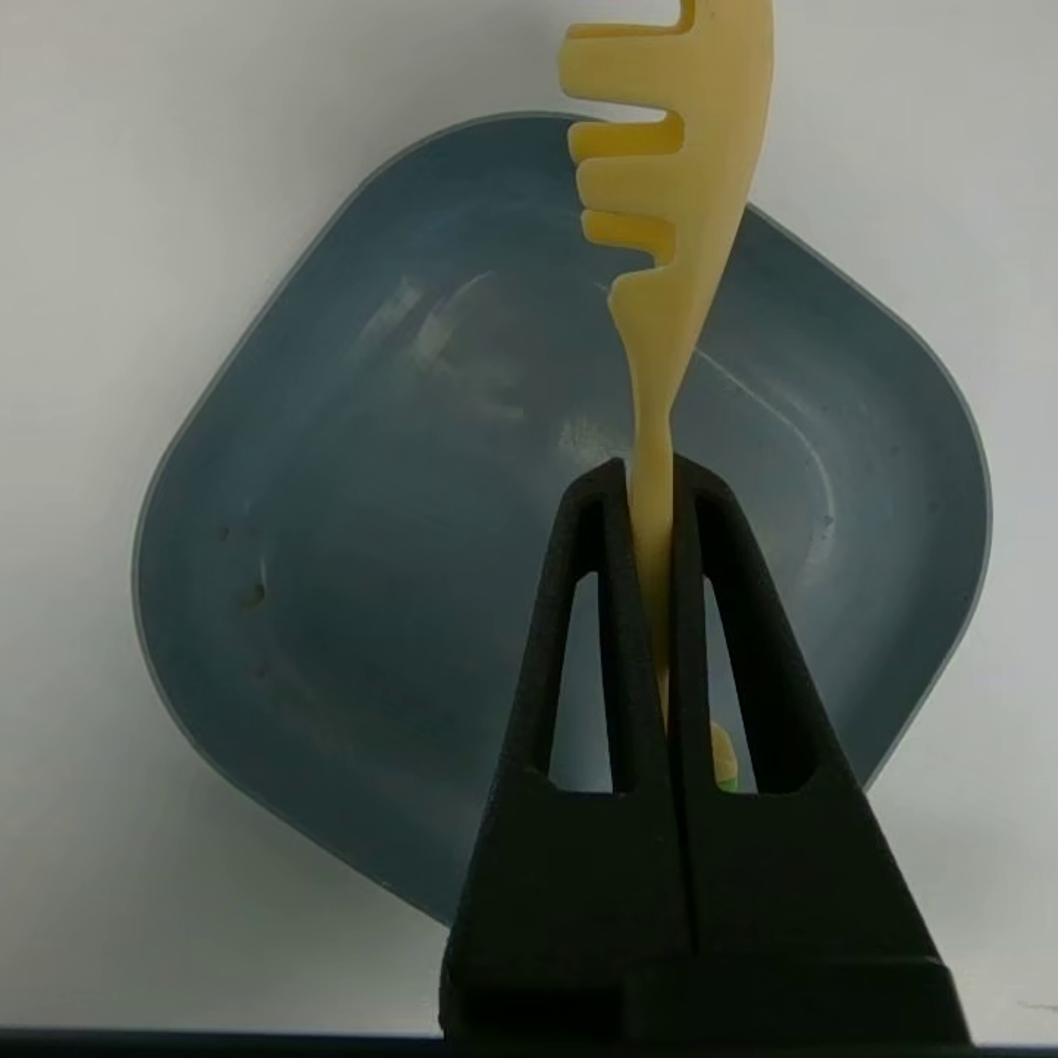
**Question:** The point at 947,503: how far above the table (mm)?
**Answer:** 18 mm

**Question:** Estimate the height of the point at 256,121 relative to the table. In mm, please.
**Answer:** 0 mm

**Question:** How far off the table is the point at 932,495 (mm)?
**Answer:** 16 mm

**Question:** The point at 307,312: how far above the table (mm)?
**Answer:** 17 mm

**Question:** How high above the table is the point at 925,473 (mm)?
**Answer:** 16 mm

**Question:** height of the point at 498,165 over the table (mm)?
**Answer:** 19 mm

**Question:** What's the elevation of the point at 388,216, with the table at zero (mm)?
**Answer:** 18 mm

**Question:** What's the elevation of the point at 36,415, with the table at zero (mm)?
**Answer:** 0 mm

